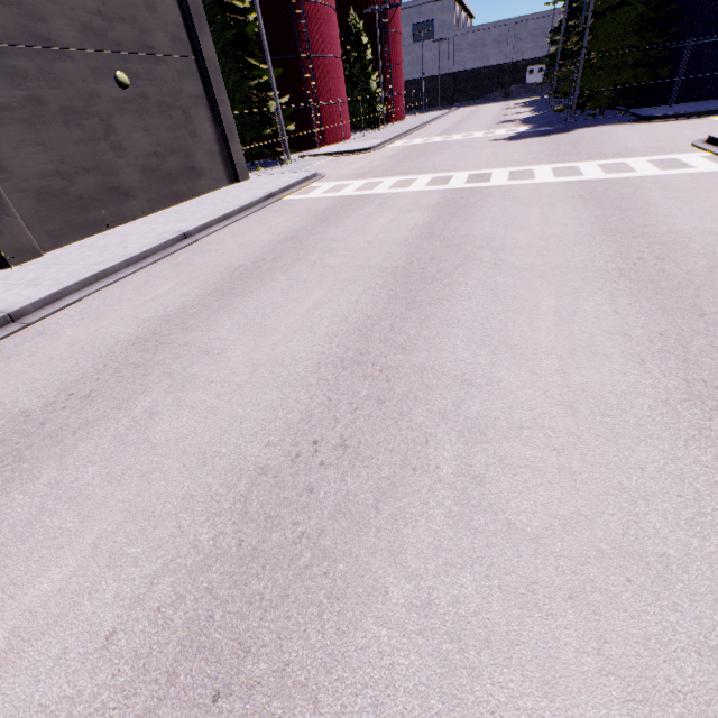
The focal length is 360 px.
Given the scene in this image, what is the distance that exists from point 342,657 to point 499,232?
8.11m

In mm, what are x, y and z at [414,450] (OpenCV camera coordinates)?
(526, 867, 3402)

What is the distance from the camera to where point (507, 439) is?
11.1 feet

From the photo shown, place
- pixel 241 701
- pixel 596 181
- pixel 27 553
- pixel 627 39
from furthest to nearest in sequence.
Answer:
pixel 627 39, pixel 596 181, pixel 27 553, pixel 241 701

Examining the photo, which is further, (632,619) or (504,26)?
(504,26)

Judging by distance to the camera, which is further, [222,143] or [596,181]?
[222,143]

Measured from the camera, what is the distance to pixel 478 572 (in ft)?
8.13

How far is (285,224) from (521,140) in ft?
51.9

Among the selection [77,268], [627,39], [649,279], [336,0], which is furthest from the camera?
[336,0]

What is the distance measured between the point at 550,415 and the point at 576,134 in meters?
21.8

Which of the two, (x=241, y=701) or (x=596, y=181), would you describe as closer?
(x=241, y=701)

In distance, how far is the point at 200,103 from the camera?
1570cm

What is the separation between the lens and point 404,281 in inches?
258

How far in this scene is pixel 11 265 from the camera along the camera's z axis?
9984 millimetres

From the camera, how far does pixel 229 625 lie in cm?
241

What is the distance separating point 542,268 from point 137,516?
6691 mm

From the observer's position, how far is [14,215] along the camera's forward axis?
9.93 metres

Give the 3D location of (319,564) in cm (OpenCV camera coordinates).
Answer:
(-29, 152, 266)

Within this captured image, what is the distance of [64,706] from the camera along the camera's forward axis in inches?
85.6

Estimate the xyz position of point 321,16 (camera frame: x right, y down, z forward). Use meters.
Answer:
(-2.87, -26.19, 27.44)

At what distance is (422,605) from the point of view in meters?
2.36

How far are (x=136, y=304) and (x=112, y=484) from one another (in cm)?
491

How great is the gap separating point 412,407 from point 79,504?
336 cm
